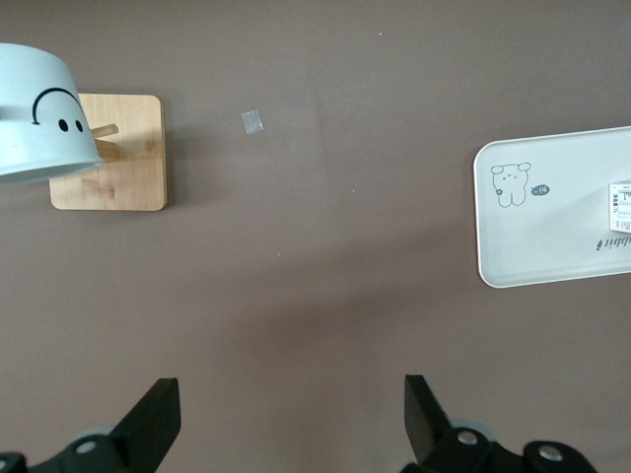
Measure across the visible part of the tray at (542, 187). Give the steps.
Physical size ≈ 22.0 cm
Opposite edges: (547, 136), (563, 279)
Apparent size = sqrt((563 - 547)^2 + (279 - 136)^2) = 144 px
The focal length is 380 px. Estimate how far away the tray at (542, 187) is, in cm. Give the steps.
Depth = focal length * physical size / apparent size = 380 * 22.0 / 144 = 58.1 cm
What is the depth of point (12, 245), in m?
0.564
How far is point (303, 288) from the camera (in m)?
0.584
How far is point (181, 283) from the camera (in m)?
0.579
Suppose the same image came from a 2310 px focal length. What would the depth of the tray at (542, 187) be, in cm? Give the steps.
Depth = focal length * physical size / apparent size = 2310 * 22.0 / 144 = 352.9 cm
